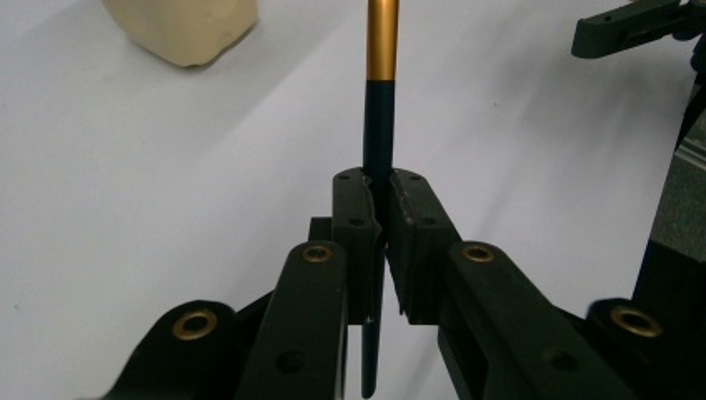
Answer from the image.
how far between the surface at [283, 75] and the surface at [94, 124]
No need to be exact.
A string stretched from the surface at [283, 75] to the surface at [94, 124] would measure 13 cm.
Find the smooth pen. Give the pixel, then the depth in cm.
[378, 125], 9 cm
